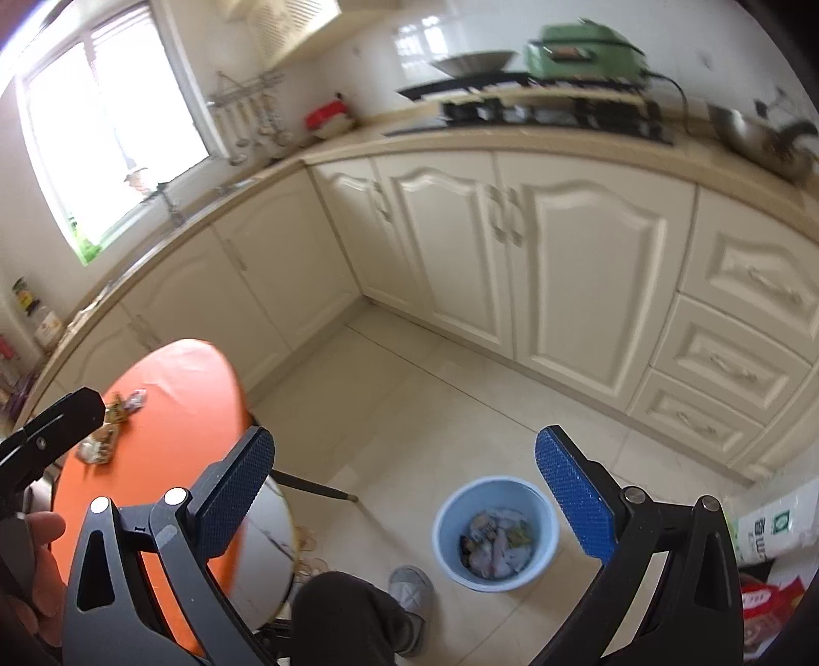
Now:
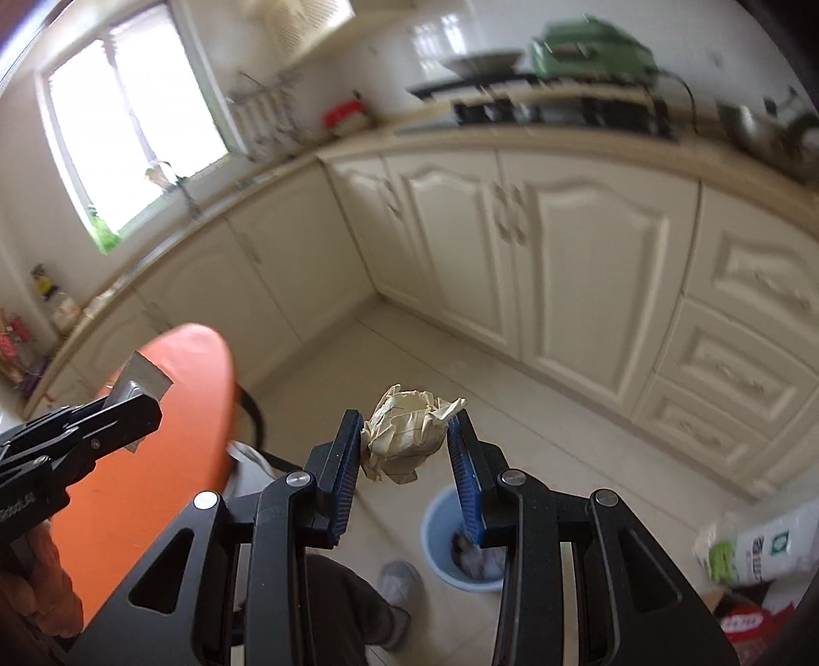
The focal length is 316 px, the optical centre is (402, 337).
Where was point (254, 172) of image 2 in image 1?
[236, 177]
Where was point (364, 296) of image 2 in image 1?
[352, 301]
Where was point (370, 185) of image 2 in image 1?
[358, 187]
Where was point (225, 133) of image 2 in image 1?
[206, 136]
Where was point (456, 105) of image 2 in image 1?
[445, 106]
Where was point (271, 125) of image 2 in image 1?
[252, 128]
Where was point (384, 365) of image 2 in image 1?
[376, 370]
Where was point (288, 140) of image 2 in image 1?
[270, 142]
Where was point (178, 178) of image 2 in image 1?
[158, 184]
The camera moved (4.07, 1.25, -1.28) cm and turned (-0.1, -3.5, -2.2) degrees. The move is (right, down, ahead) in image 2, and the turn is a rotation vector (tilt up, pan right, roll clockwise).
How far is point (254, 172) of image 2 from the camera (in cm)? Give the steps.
Same point in image 1: (236, 177)
Lens distortion: too large to triangulate
Depth by eye ≈ 138.0 cm
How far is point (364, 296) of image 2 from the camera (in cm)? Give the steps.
Same point in image 1: (352, 301)
Lens distortion: small
Corrected for the turn = (352, 301) rotated by (0.1, 3.5, 2.2) degrees = (373, 299)
Parallax in x = 373 - 364 = 9 px, too small to triangulate
Depth by eye ≈ 150.6 cm
